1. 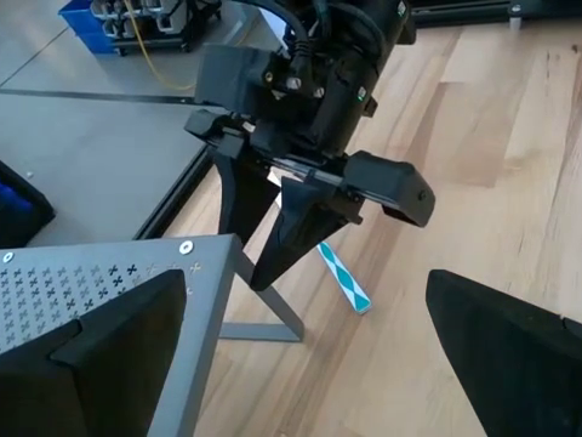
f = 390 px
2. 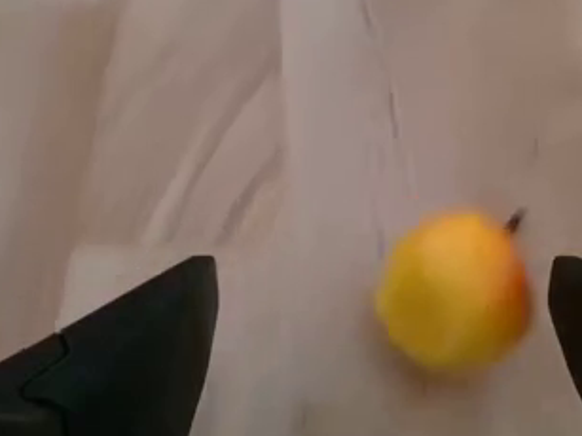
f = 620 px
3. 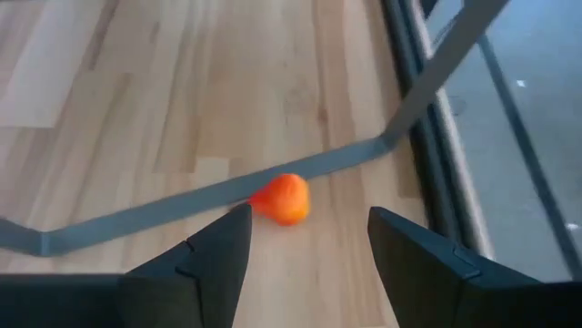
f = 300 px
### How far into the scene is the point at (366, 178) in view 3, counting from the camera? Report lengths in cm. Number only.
20.4

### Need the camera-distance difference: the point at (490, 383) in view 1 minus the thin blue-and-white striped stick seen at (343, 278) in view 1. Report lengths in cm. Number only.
-27.4

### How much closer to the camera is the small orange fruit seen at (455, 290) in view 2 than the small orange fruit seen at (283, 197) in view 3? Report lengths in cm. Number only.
5.9

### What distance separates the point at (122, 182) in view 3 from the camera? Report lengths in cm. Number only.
18.6

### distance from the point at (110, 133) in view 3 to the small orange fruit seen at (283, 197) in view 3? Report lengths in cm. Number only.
12.9

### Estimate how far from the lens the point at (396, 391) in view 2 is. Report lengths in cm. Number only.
12.8

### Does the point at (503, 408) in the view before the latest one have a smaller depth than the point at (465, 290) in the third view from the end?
No.

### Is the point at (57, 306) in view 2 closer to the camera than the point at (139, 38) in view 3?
Yes.

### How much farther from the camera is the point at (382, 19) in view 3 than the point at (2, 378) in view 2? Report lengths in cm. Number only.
20.7

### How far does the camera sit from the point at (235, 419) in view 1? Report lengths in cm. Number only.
32.2

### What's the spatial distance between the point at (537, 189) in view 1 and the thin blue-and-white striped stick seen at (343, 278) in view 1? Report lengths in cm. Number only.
18.7

